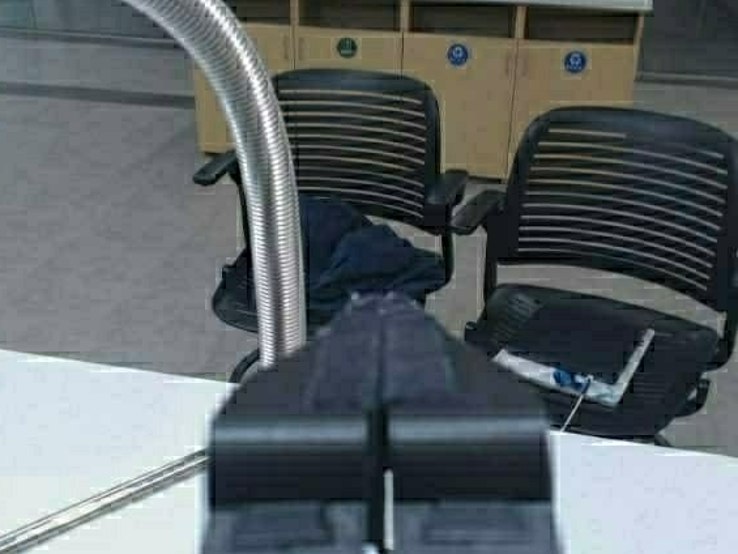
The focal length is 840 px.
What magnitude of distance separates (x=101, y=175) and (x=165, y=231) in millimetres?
673

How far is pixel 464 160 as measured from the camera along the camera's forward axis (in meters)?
3.35

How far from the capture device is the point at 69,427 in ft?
2.84

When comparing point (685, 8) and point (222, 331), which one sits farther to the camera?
point (685, 8)

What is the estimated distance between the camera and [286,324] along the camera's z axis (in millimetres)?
388

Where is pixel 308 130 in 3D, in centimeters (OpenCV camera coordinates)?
(-12.6, -30.9, 178.0)

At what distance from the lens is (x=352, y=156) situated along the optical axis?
1768mm

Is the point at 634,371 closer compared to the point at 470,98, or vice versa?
the point at 634,371

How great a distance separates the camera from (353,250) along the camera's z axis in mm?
1691

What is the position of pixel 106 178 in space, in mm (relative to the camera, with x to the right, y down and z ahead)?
(-1074, -406, 3524)

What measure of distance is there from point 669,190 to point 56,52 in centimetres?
448.7

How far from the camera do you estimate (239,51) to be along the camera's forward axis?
1.092 feet

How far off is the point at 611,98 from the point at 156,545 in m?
2.81

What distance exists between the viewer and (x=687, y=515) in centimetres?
74.8

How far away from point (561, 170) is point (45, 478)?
3.561 ft

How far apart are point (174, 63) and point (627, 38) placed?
9.046 feet

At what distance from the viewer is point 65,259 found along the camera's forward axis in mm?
2870

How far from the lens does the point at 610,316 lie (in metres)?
1.65

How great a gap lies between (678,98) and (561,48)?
1838mm

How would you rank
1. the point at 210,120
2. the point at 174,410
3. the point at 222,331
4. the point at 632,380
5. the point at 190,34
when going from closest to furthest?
1. the point at 190,34
2. the point at 174,410
3. the point at 632,380
4. the point at 222,331
5. the point at 210,120

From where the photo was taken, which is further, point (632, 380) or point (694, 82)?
point (694, 82)

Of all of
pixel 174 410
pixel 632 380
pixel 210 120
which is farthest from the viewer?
pixel 210 120

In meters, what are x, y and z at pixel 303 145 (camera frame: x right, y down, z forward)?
(-0.137, -0.278, 1.793)
